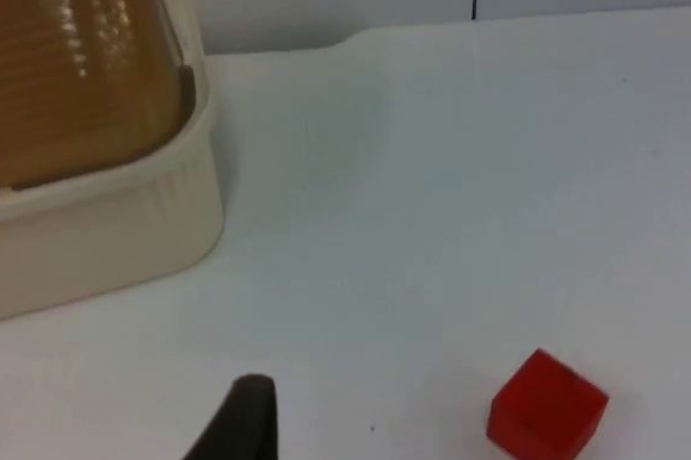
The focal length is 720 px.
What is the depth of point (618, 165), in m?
0.616
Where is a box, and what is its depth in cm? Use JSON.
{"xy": [71, 246], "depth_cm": 52.7}
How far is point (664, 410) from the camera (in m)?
0.473
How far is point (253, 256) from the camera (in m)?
0.598
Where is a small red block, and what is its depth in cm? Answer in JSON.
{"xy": [547, 416], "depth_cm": 43.1}
